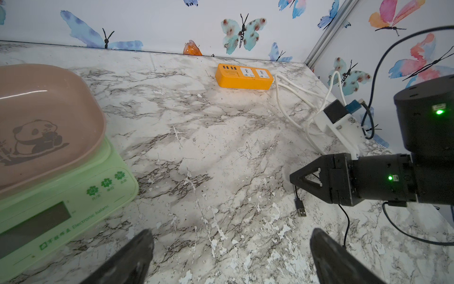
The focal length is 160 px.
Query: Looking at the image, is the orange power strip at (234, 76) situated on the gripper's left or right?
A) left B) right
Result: B
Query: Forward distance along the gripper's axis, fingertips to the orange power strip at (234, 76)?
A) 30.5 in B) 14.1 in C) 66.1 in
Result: B
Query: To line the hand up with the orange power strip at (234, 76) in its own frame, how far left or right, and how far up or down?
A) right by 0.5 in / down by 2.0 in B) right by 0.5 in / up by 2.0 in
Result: B
